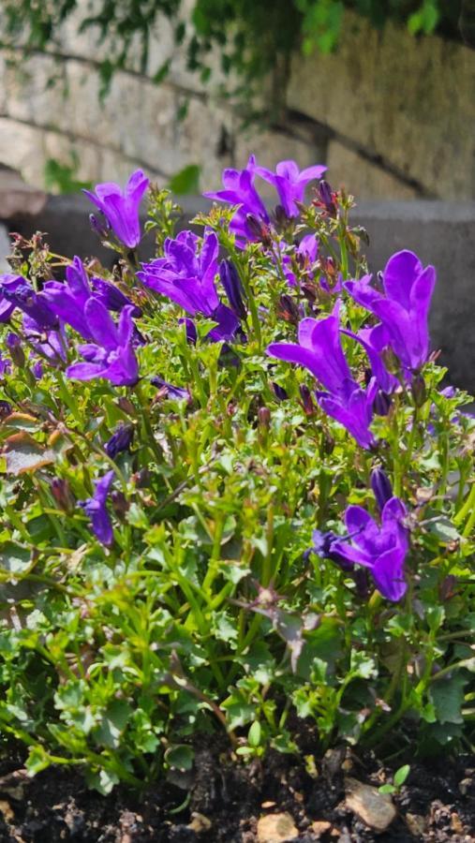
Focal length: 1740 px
**Question:** Grasp planning: width of the flower bud at 232,288, in m?
**Answer:** 0.005

**Question:** distance from camera to the flower bud at 232,288, in m?
**Answer:** 0.519

**Question:** Give the depth of the small stone in soil at 369,804 relative to the camera. Answer in m.
**Answer:** 0.459

